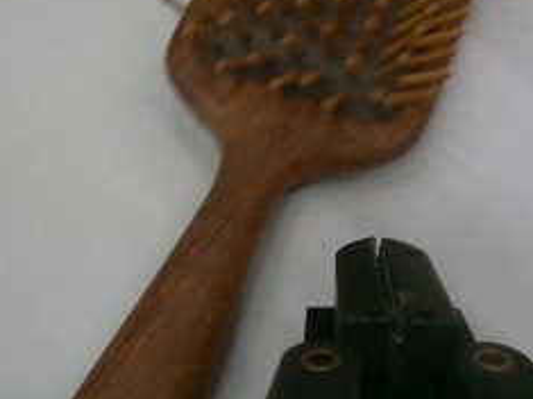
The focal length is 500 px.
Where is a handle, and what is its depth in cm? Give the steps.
Position in the image: (150, 377)
Endpoints: (120, 331), (207, 386)
Apparent span = √((207 - 120)² + (386 - 331)²) = 103 px
Real span ≈ 2.4 cm
Distance from the camera = focal length × real span / apparent span = 500 × 2.4 / 103 = 11.7 cm
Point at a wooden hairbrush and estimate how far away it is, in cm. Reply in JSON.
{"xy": [309, 66], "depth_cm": 14.0}
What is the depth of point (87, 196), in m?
0.14
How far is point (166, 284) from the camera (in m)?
0.12
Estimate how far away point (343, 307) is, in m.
0.08
